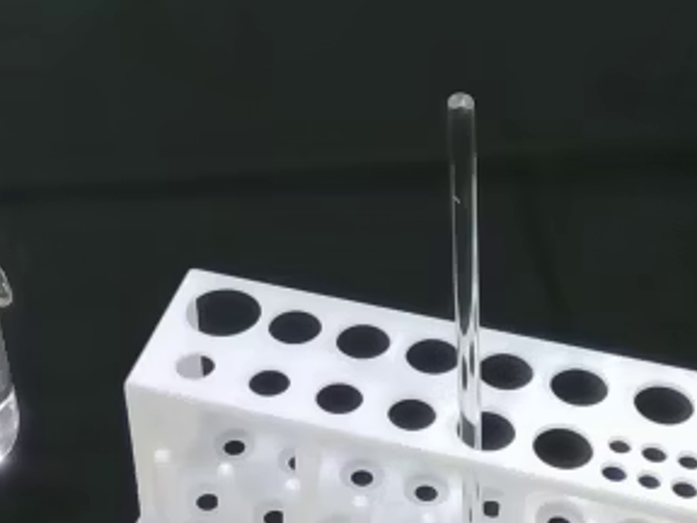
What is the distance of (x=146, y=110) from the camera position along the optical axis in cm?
85.7

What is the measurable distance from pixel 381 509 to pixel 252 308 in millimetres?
106

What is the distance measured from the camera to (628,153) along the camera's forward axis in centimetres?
82.4

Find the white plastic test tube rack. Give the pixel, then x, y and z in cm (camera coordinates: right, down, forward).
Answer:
(431, 490), at (3.1, 8.5, 55.1)

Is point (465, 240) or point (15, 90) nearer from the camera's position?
point (465, 240)

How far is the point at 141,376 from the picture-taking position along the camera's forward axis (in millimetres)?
573

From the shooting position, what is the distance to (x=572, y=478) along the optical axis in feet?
1.744

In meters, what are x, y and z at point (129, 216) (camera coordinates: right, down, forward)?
(-0.117, -0.024, 0.783)

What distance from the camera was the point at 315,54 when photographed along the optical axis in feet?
2.950

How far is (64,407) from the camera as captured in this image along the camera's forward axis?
67.9 cm

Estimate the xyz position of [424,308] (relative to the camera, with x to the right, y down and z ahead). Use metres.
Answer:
(0.037, 0.023, 0.729)

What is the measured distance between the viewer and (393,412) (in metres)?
0.566

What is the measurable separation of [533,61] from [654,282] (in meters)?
0.201

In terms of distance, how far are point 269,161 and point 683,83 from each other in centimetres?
25.0

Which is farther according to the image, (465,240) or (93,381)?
(93,381)

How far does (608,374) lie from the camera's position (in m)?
0.571

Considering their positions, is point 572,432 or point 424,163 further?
point 424,163

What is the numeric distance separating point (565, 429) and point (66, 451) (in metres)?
0.234
